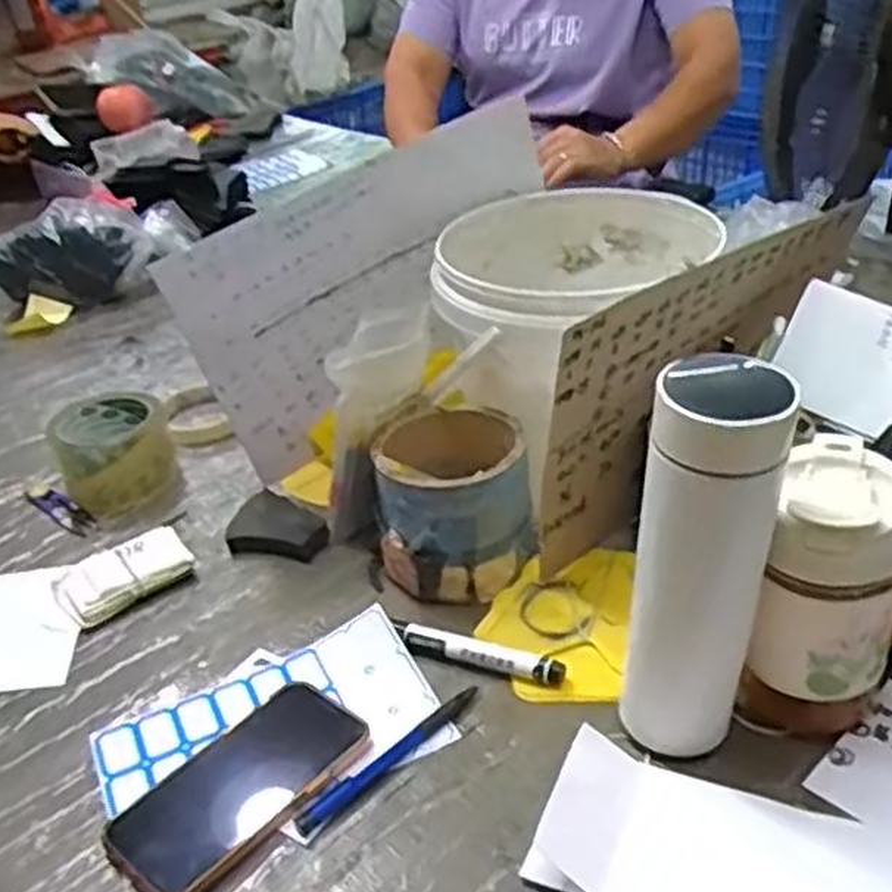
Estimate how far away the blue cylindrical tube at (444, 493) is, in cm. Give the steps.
Edges: (454, 407), (454, 603)
True size across the line of sight ≈ 14.1 cm
Size in pixels = 603 - 407 = 196 px
Focal length ≈ 960 px
Depth = focal length × true size / size in pixels = 960 × 14.1 / 196 = 69.1 cm
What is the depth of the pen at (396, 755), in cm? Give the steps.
Edges: (295, 836), (475, 686)
True size across the line of sight ≈ 13.8 cm
Size in pixels = √((475 - 295)² + (836 - 686)²) = 234 px
Depth = focal length × true size / size in pixels = 960 × 13.8 / 234 = 56.6 cm
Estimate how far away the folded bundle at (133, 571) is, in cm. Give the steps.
Edges: (61, 608), (185, 544)
True size across the line of sight ≈ 10.4 cm
Size in pixels = √((185 - 61)² + (608 - 544)²) = 140 px
Depth = focal length × true size / size in pixels = 960 × 10.4 / 140 = 71.3 cm
